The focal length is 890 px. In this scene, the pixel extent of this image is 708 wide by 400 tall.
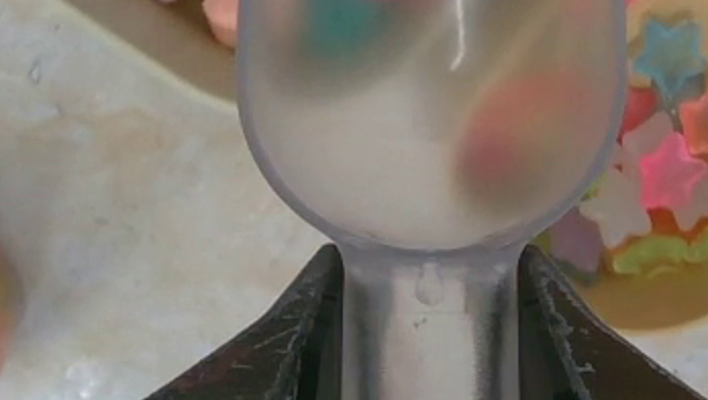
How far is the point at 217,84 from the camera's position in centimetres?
20.0

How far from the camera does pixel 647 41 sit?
0.762ft

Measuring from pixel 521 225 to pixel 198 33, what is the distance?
11.0 cm

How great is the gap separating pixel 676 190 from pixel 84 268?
172mm

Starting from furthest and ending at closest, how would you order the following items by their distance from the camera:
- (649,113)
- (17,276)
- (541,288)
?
(17,276) > (649,113) > (541,288)

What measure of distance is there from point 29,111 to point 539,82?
0.166 metres

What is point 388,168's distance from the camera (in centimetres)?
12.3

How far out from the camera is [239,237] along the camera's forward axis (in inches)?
10.55

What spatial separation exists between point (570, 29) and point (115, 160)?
0.161 meters

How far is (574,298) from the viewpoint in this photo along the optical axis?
0.114 metres

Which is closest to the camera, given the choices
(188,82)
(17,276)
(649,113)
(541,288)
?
(541,288)

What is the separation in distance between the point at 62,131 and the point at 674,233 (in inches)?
6.75

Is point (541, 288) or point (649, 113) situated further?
point (649, 113)

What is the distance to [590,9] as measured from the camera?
12.6cm

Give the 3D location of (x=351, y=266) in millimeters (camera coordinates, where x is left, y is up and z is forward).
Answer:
(0, -9, 128)

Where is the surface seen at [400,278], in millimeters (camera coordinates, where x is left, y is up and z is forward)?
(-7, -11, 126)

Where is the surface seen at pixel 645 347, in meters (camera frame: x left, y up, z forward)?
(-0.101, -0.051, 0.299)

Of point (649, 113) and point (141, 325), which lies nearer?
point (649, 113)

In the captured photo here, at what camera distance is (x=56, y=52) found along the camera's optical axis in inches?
9.30

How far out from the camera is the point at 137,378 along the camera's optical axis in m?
0.292

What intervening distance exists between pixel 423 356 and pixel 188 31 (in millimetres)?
112

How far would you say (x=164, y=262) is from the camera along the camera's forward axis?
10.66 inches

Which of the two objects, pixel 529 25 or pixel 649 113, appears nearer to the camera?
pixel 529 25
